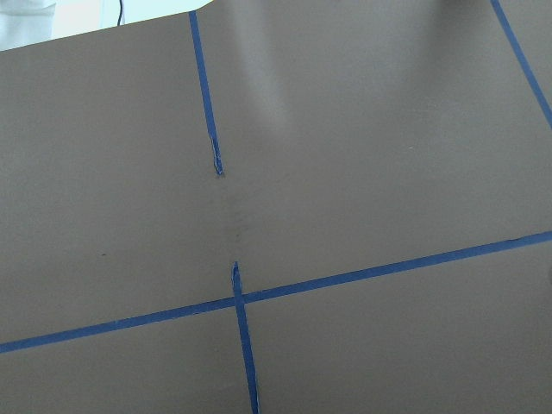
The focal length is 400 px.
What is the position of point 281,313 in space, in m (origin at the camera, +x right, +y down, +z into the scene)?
(0.006, 0.111, 0.427)

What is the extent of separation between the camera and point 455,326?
411 mm

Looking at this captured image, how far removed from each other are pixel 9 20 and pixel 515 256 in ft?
2.831

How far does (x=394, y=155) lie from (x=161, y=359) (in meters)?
0.345

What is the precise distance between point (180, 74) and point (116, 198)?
185mm

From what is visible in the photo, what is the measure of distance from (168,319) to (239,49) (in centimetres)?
35.5

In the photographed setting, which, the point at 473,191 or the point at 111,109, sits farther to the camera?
the point at 111,109

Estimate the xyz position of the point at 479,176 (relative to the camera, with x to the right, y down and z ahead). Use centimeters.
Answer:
(23.3, -3.8, 45.8)

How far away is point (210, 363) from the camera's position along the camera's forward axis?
416 millimetres

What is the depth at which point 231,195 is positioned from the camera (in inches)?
18.62

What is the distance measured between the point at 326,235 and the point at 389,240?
0.227 feet

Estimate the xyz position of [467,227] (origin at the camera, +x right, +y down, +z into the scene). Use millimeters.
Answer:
(211, 20, 441)

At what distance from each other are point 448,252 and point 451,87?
209 mm

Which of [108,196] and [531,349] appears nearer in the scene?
[531,349]

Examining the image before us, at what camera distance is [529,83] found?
0.490 meters

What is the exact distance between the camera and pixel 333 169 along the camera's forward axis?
47.4cm

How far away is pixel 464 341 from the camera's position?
0.405m

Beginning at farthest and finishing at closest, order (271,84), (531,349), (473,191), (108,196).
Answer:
(271,84) > (108,196) > (473,191) > (531,349)

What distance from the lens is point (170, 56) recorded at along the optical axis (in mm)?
541

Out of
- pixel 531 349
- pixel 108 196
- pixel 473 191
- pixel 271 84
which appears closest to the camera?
pixel 531 349

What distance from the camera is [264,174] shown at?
478 millimetres

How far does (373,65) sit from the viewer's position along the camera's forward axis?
1.685ft
